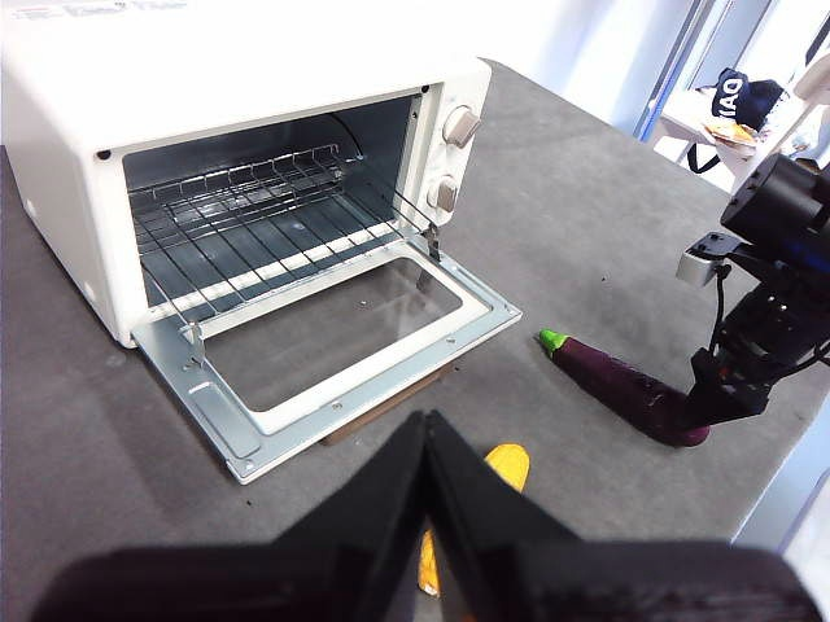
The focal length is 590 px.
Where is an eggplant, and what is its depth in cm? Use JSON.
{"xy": [646, 402], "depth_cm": 51.9}
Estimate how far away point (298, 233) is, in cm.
59.6
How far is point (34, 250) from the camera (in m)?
0.557
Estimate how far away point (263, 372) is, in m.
0.506
